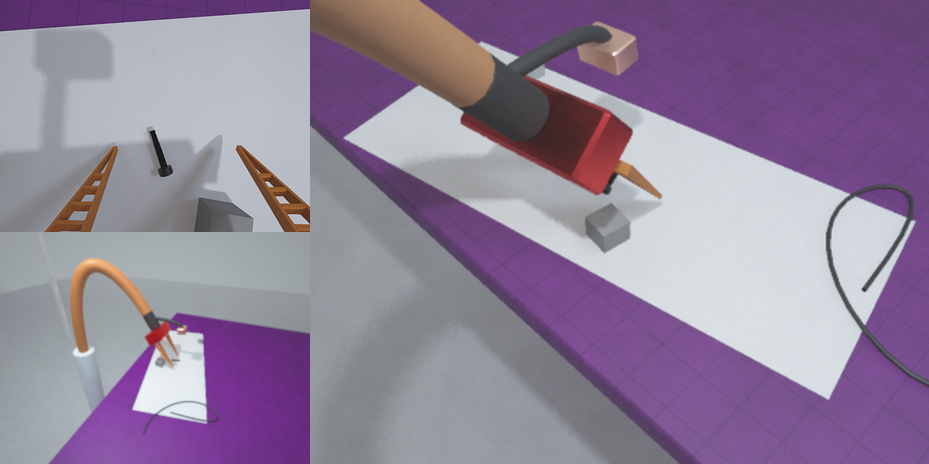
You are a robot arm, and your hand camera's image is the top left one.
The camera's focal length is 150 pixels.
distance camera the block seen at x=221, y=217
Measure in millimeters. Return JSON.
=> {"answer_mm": 103}
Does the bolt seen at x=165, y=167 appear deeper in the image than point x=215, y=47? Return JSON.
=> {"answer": false}
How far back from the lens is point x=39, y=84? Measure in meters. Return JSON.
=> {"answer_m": 0.127}
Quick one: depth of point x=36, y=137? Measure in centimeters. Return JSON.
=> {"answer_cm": 12.2}
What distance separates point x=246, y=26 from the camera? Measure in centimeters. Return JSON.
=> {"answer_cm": 15.1}
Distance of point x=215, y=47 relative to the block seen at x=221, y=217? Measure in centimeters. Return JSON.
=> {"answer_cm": 14.0}
